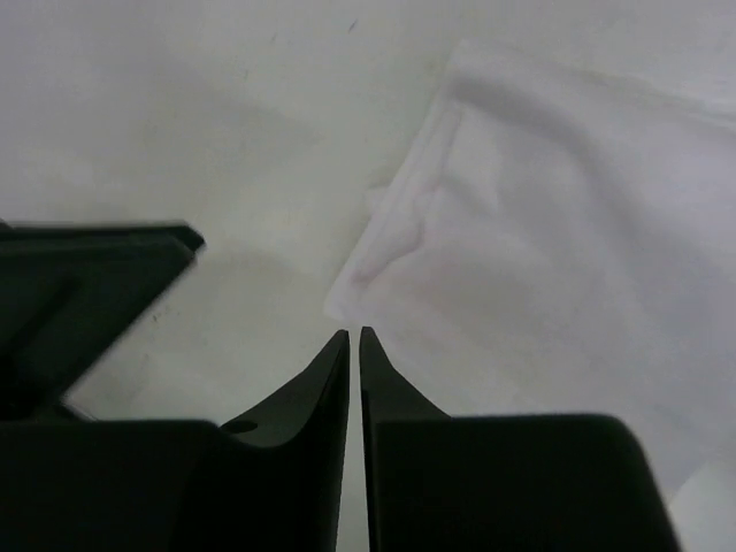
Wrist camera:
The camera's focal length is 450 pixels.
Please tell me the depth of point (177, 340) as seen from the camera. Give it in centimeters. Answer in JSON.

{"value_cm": 34.0}

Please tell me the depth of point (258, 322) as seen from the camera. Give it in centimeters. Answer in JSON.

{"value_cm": 30.3}

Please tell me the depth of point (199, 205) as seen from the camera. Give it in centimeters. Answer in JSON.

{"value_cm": 31.7}

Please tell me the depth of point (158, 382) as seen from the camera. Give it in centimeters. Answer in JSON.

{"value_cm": 35.3}

